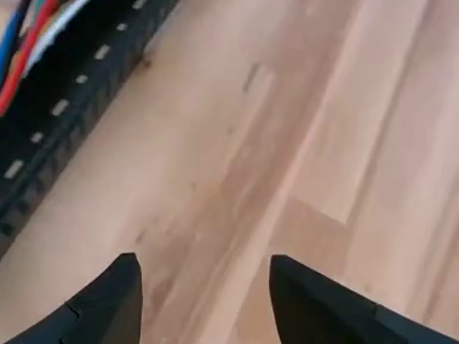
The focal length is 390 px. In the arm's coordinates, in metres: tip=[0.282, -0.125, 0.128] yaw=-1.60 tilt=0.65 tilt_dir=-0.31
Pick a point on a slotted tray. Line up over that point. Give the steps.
Slotted tray: at (67, 113)
Spot straight below the gripper: (146, 297)
Error right in the image: about -0.052 m
Error up in the image: about 0.105 m
Image right, in the arm's axes = (cos(yaw), sin(yaw)) = (cos(-1.60), sin(-1.60)) = (-0.029, -1.000)
Image up, in the arm's axes = (-sin(yaw), cos(yaw)) = (1.000, -0.029)
Move = error right * image right + error up * image up = -0.052 * (-0.029, -1.000) + 0.105 * (1.000, -0.029) = (0.107, 0.049) m
Goal = tip + move = (0.282, -0.125) + (0.107, 0.049) = (0.389, -0.076) m
Length of the move = sqrt(0.107^2 + 0.049^2) = 0.118 m
Already lined up (within 0.02 m)? 0.118 >= 0.02, so no
